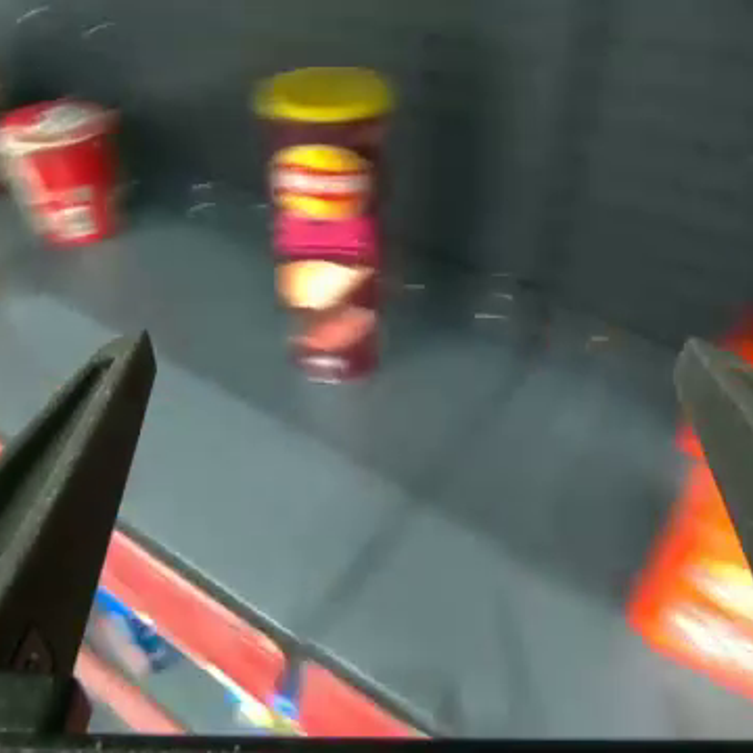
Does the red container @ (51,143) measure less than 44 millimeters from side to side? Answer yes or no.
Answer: No.
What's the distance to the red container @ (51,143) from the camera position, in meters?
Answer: 0.568
